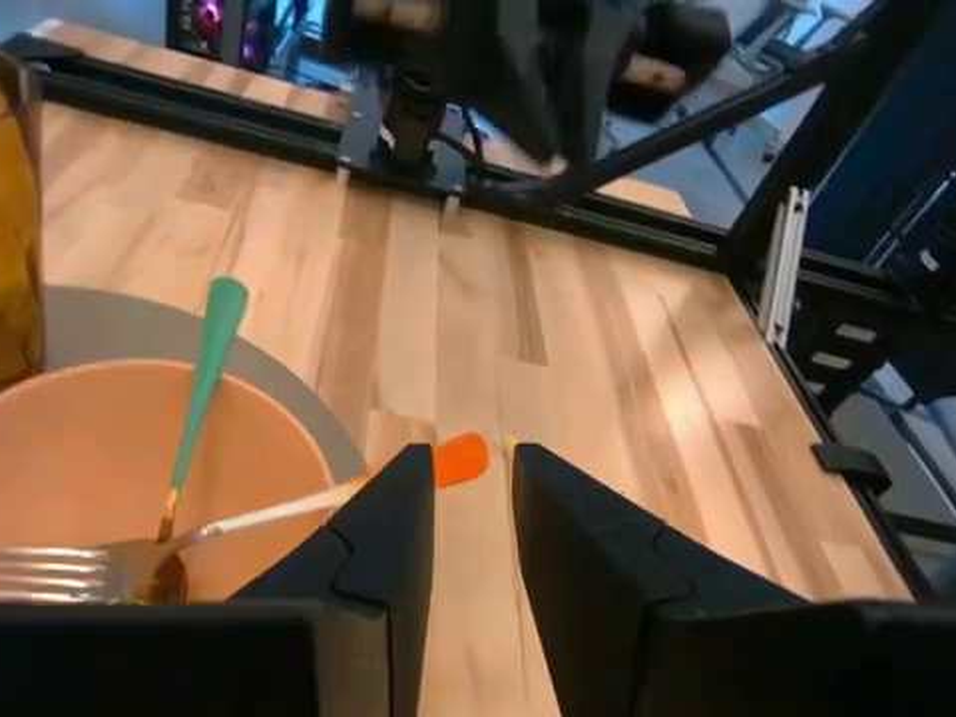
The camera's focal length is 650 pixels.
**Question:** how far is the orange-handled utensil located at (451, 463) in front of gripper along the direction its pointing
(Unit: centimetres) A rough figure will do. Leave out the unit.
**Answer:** 13

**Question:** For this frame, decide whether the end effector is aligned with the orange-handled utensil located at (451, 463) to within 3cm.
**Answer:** no

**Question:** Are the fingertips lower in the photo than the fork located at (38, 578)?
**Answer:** no

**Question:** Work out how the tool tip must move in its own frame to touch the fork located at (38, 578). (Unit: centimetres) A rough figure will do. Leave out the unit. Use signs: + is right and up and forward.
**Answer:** -16, -11, 11

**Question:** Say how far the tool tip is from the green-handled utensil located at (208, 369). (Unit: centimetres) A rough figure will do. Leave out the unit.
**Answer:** 20

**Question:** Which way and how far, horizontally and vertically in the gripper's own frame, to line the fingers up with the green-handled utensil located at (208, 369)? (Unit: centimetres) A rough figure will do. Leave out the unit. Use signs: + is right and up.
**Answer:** -10, -4

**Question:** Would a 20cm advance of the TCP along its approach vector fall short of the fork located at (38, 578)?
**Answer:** no

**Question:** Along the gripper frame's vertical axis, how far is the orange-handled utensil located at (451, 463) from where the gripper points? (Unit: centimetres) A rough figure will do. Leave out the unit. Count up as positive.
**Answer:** -7

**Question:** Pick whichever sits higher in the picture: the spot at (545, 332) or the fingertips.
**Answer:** the spot at (545, 332)

